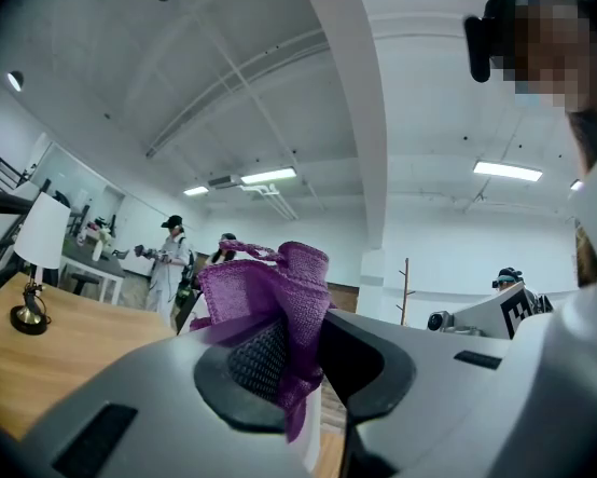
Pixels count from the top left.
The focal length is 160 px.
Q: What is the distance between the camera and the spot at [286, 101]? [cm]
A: The spot at [286, 101] sits about 189.9 centimetres away.
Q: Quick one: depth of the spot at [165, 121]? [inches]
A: The spot at [165, 121] sits about 97.9 inches away.
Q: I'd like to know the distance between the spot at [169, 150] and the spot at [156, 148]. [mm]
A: Approximately 362 millimetres.
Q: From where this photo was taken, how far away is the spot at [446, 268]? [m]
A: 2.363 metres from the camera.
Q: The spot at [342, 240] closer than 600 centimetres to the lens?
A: yes
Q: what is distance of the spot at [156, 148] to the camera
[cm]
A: Roughly 312.6 centimetres.
